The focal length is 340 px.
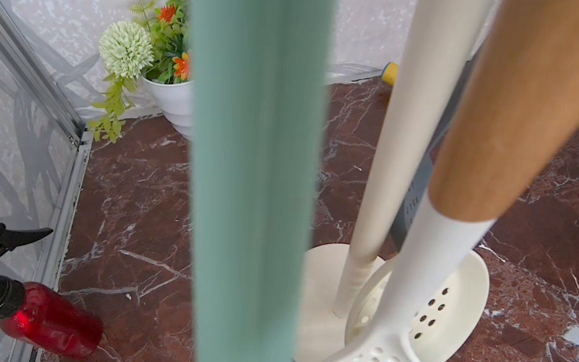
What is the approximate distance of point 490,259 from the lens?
1.288 ft

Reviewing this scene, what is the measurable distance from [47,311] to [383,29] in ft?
1.80

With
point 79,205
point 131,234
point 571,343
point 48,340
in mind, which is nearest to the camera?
point 48,340

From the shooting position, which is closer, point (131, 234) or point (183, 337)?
point (183, 337)

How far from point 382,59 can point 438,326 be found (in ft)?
1.35

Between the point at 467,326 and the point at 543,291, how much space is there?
142 millimetres

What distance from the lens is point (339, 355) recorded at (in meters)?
0.20

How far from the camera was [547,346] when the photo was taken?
344 millimetres

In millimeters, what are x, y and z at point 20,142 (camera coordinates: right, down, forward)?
(-397, -53, 456)

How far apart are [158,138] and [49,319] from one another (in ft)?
0.97

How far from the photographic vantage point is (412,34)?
0.11m

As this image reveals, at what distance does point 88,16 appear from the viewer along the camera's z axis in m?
0.45

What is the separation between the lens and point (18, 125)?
18.00 inches

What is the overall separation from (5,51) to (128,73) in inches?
8.30

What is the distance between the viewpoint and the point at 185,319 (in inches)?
14.16

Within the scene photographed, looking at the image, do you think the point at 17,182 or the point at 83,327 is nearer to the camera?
the point at 83,327

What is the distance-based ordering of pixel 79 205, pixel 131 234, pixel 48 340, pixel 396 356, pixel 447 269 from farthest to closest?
pixel 79 205 > pixel 131 234 > pixel 48 340 > pixel 396 356 > pixel 447 269

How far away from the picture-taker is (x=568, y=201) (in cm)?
42.9

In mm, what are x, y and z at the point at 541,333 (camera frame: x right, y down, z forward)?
(233, 136, 350)

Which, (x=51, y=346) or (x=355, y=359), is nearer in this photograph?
(x=355, y=359)

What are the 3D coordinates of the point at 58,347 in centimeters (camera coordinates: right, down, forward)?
(-23.0, 15.5, 30.0)

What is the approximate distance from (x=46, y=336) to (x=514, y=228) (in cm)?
49.4

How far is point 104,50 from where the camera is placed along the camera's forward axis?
1.237 feet
